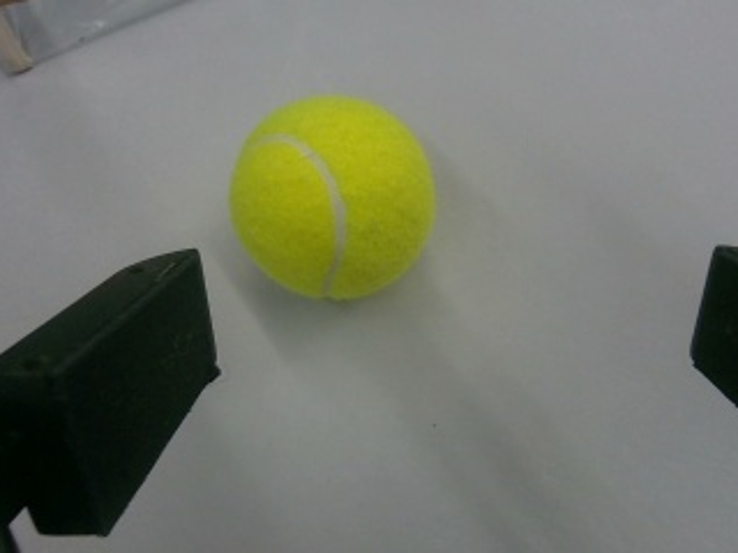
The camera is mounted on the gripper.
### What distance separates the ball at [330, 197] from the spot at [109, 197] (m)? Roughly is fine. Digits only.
0.12

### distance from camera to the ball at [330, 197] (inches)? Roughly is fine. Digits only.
6

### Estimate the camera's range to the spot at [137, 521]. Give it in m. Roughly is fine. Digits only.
0.16

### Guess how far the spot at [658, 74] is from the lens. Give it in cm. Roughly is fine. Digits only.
23

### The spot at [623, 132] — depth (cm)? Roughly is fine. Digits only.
22

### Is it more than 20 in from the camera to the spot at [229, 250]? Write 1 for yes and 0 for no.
0

